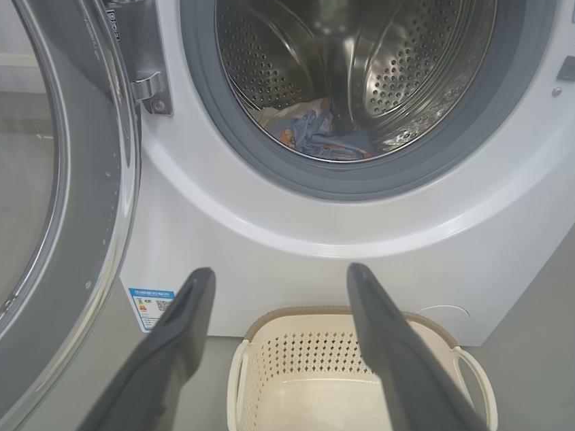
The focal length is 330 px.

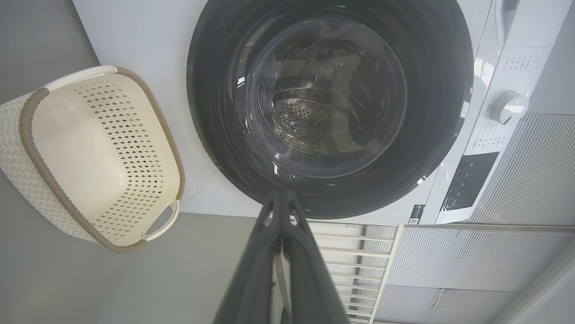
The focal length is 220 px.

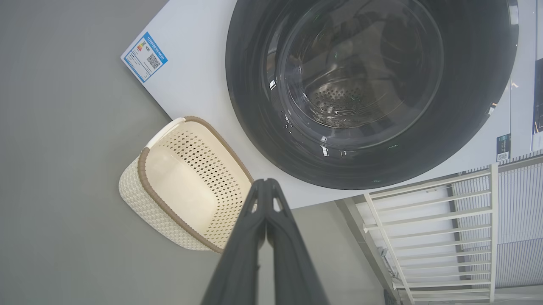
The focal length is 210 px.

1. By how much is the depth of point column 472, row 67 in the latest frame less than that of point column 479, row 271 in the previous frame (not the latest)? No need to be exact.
0.48m
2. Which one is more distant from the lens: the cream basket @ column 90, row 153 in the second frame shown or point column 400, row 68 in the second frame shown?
the cream basket @ column 90, row 153 in the second frame shown
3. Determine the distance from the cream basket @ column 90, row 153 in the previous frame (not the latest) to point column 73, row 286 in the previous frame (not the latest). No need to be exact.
0.25m
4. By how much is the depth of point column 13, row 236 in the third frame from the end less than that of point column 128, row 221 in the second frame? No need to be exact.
0.22m
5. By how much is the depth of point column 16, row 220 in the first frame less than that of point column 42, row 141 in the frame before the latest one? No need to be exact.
0.15m
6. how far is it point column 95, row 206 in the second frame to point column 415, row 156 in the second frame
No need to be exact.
0.61m
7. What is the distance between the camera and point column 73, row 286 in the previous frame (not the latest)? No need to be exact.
0.38m
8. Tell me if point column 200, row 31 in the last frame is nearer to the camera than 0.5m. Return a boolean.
true
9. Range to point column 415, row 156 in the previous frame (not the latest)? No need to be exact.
0.38m
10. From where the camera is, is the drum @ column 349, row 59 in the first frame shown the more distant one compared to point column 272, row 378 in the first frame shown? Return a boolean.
true
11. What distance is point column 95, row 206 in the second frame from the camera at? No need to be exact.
0.43m
